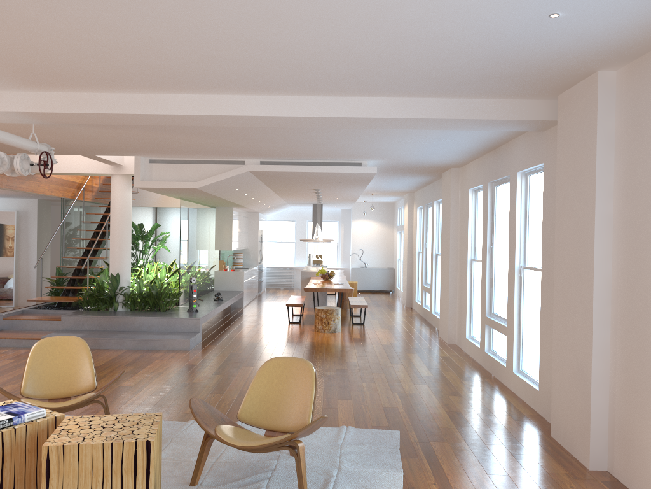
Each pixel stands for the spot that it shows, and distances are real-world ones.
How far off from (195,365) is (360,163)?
141 inches

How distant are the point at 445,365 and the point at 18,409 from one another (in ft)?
16.9

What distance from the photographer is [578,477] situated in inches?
151

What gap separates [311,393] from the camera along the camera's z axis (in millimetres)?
3817

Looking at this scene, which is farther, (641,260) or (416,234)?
(416,234)

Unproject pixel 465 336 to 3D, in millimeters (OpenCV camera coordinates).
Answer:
(2013, 1325, 8134)

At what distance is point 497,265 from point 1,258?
34.7ft

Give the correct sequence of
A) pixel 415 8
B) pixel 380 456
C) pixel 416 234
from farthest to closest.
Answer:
1. pixel 416 234
2. pixel 380 456
3. pixel 415 8

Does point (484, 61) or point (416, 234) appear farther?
point (416, 234)

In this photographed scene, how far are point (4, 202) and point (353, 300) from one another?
7.95 metres

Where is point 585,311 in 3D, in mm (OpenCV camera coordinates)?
(1876, 483, 4062)

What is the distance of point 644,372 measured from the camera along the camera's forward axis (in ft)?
11.5

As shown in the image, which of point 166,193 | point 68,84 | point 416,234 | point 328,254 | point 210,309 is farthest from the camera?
point 328,254

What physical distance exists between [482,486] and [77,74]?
13.5 ft

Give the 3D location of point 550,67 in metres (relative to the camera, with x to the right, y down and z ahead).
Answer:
(1.54, -1.22, 3.87)

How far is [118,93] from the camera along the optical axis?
4792 millimetres

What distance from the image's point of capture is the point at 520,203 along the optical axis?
5.99 meters

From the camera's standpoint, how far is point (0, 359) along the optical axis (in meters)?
7.12

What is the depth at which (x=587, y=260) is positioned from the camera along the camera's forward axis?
4047mm

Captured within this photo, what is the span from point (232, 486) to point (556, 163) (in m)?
3.48

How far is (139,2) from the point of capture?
292cm

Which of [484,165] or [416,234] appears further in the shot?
[416,234]

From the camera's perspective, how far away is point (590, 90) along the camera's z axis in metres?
4.05
